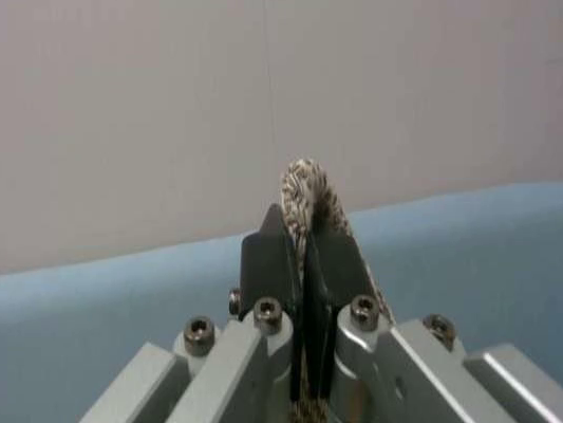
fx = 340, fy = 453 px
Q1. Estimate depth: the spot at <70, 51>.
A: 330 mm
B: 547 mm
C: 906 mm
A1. B

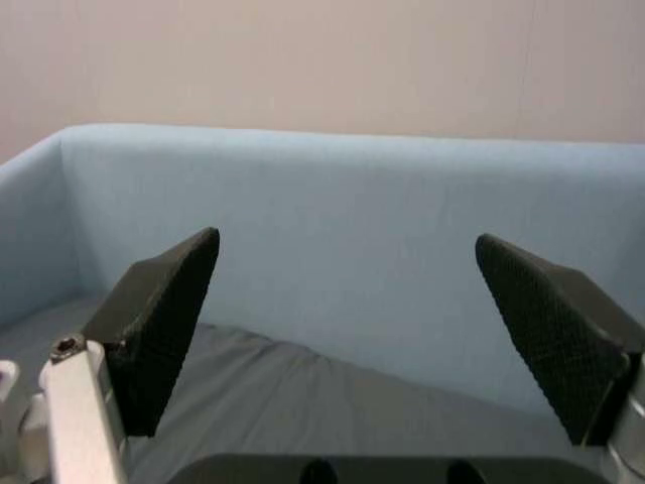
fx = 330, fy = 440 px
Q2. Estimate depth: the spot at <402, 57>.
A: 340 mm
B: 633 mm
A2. B

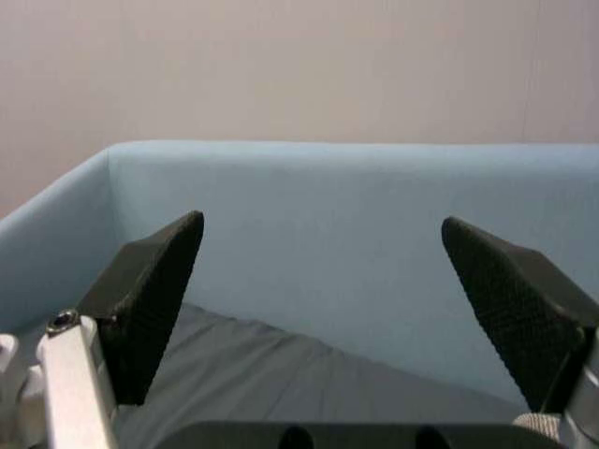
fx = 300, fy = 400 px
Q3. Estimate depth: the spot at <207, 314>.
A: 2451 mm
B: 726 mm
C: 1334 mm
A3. B

